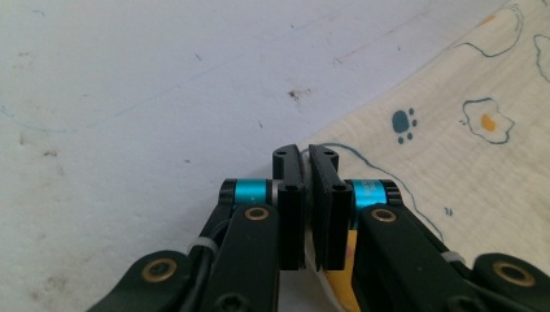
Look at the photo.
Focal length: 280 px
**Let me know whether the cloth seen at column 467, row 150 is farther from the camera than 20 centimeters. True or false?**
false

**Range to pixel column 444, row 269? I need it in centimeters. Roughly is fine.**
approximately 5 centimeters

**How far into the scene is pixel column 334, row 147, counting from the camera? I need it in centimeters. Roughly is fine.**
approximately 12 centimeters

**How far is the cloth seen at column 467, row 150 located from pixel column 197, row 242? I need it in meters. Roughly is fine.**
approximately 0.14 meters

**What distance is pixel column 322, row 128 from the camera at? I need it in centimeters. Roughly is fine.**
approximately 14 centimeters

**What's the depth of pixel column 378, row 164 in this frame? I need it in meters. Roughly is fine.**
approximately 0.13 meters

